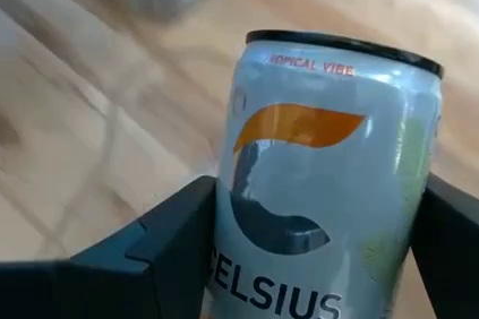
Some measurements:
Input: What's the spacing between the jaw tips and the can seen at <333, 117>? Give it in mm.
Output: roughly 37 mm
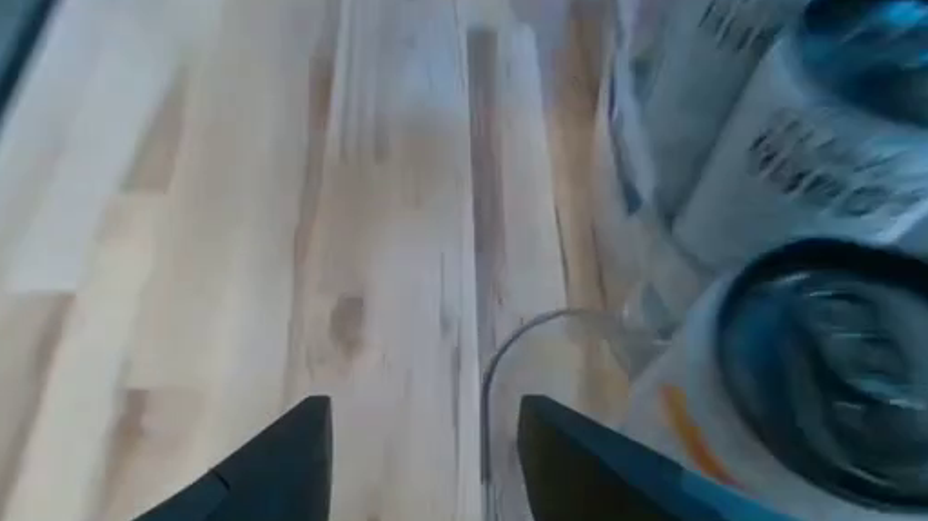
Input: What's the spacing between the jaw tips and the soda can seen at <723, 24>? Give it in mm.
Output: roughly 151 mm
